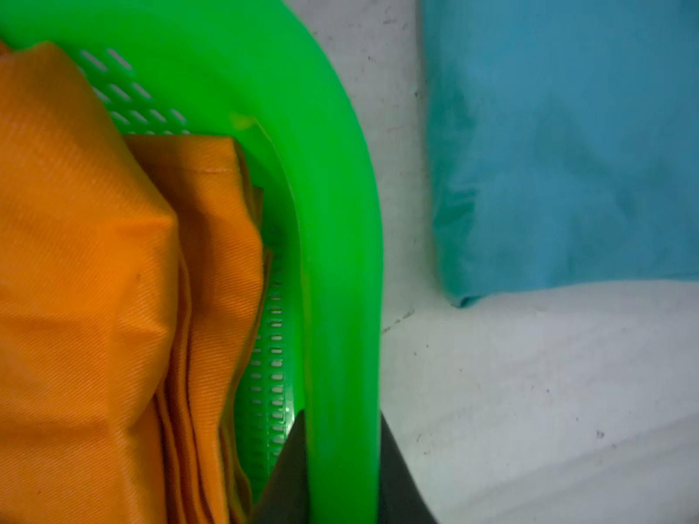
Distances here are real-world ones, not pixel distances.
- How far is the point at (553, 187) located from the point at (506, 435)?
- 11.6 cm
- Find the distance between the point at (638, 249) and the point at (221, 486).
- 18.6 cm
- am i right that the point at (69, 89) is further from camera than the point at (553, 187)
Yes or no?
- No
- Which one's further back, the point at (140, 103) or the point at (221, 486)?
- The point at (221, 486)
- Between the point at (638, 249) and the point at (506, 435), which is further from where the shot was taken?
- The point at (506, 435)
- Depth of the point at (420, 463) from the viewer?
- 15.9 cm
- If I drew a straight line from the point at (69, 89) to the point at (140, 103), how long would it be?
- 1.7 cm
